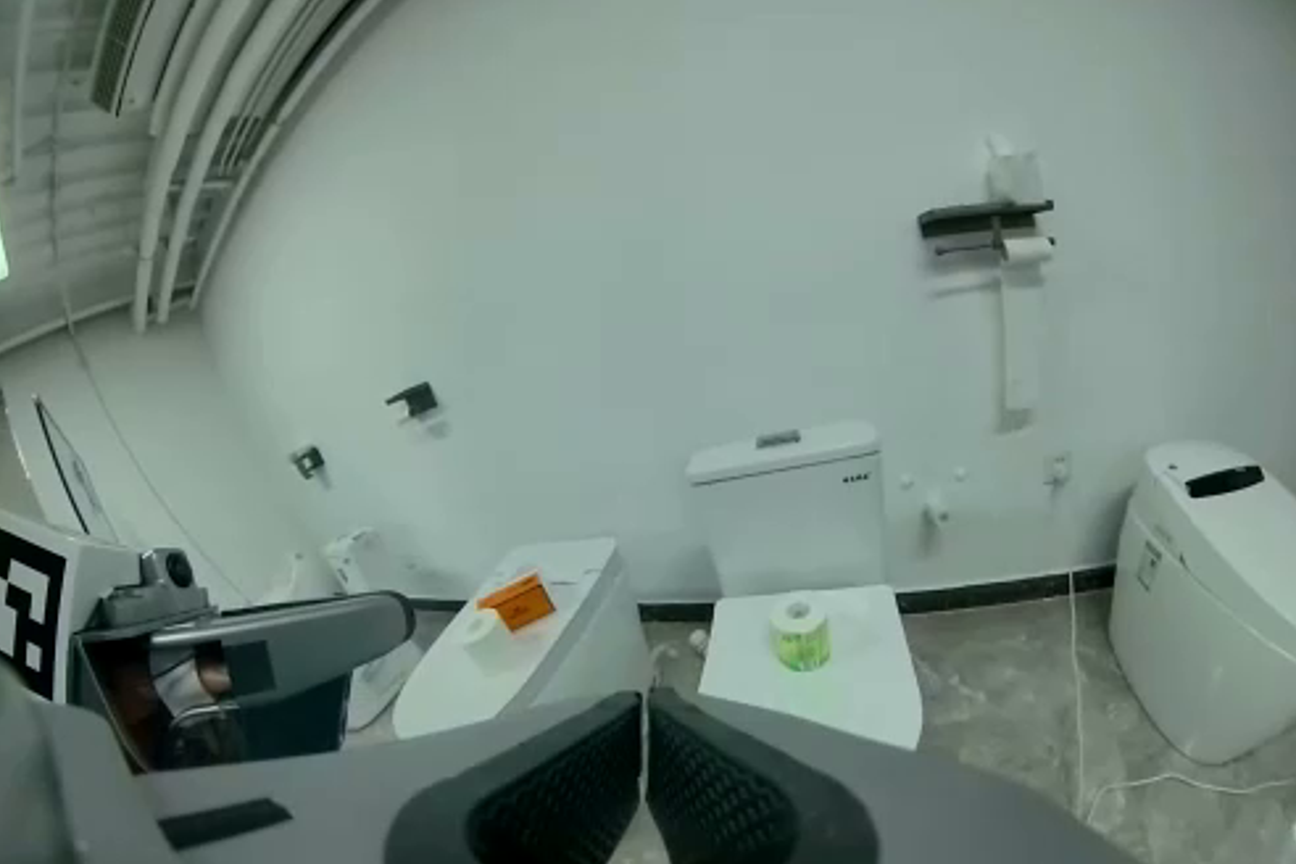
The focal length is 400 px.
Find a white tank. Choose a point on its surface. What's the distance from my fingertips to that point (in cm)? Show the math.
Where the fingertips would meet: pixel (619, 681), depth ≈ 10.7 cm
White tank: pixel (786, 504), depth ≈ 73.1 cm
Ahead = object depth - fingertip depth = 73.1 - 10.7 = 62.4 cm
Right of the fingertips ≈ 27.7 cm
Down from the fingertips ≈ -3.4 cm
Total distance = sqrt(ahead^2 + right^2 + down^2) = sqrt(62.4^2 + 27.7^2 + (-3.4)^2) = 68.4 cm
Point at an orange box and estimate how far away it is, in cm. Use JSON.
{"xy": [522, 601], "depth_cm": 85.7}
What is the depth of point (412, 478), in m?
1.615
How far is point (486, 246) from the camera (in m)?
1.036
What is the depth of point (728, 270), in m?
0.874
